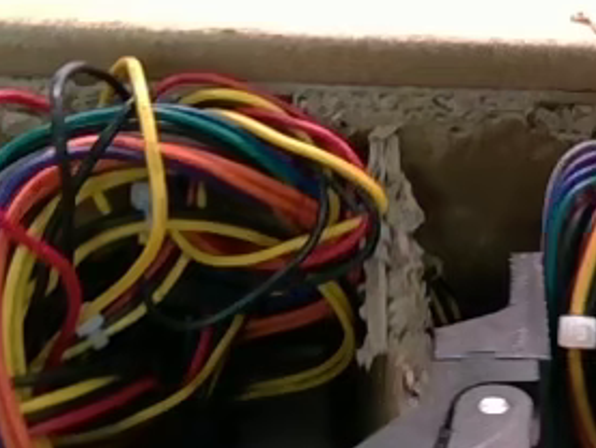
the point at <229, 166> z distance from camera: 15 cm
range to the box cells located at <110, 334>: 16 cm
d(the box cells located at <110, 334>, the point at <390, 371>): 5 cm
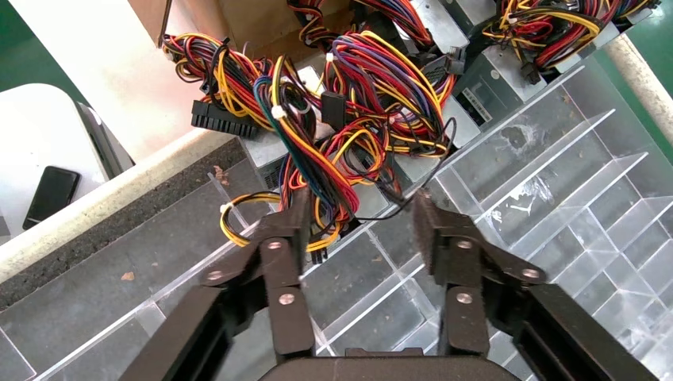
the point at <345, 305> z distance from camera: 44 cm
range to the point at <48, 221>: 32 cm
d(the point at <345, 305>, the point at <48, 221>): 32 cm
